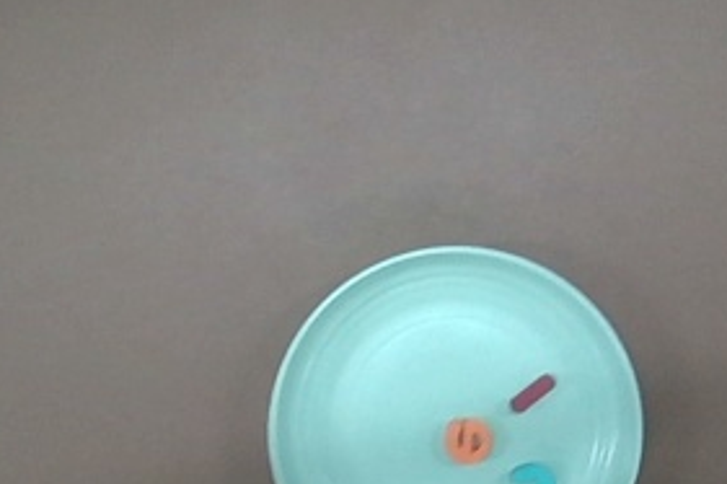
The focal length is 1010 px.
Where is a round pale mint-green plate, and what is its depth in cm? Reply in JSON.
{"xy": [433, 335], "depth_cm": 54.7}
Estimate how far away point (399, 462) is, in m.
0.552
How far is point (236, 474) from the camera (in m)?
0.562
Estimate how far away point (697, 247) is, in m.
0.546
